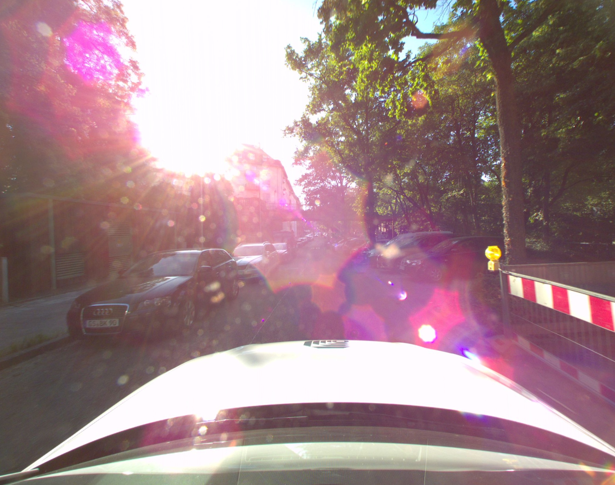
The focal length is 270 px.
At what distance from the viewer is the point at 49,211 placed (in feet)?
28.1

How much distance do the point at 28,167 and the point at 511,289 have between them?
22591 millimetres

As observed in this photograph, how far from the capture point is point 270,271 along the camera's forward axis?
467 inches

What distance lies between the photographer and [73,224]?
9.35 metres

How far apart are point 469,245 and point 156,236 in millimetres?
13802

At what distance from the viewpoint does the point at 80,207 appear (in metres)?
9.67

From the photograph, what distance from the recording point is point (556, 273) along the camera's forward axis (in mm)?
3525

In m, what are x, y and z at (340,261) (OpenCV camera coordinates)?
(2.50, 1.33, 20.04)

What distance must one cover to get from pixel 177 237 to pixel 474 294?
15207mm

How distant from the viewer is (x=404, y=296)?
7.01 meters

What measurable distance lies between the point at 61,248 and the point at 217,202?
11.6m

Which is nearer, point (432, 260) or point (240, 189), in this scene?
point (432, 260)

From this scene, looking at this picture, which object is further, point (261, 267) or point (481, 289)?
point (261, 267)

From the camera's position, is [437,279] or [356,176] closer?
[437,279]

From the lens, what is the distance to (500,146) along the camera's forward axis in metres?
4.50

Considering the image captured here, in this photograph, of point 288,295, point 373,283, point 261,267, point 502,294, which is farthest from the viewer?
point 261,267

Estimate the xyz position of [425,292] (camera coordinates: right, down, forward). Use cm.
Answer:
(322, 134, 731)

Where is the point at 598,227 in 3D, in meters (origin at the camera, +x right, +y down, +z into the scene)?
(13.10, -0.67, 11.58)

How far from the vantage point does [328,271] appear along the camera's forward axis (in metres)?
13.3

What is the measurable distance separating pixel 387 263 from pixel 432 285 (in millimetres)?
3172

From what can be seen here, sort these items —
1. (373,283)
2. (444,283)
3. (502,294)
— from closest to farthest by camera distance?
(502,294) < (444,283) < (373,283)

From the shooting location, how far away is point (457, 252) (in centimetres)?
884

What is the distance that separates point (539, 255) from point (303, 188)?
19.2m
